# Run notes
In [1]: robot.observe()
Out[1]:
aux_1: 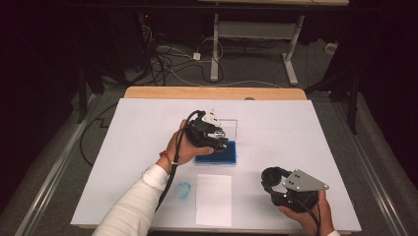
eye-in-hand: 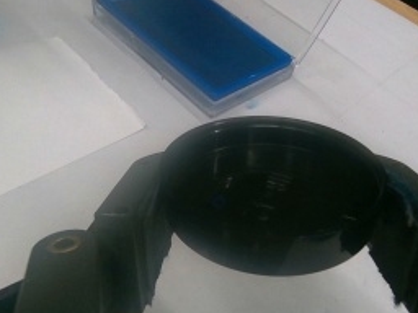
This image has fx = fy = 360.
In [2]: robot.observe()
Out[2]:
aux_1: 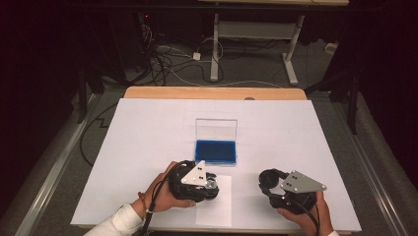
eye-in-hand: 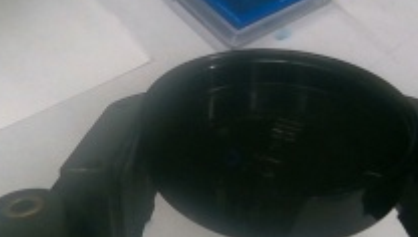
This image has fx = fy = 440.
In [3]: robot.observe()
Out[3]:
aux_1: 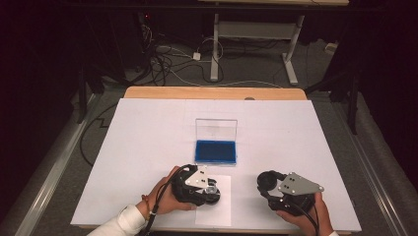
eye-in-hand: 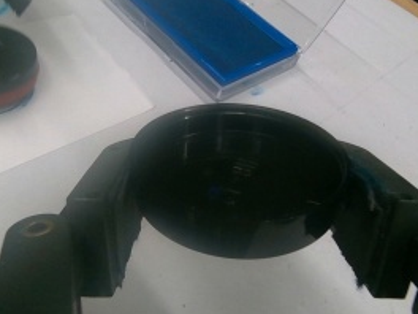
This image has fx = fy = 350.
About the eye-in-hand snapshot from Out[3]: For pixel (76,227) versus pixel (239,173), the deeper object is pixel (239,173).
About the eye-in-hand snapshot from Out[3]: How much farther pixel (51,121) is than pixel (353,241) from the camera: 4.3 in.
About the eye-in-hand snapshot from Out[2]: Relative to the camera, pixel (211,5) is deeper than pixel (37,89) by 1.3 in.
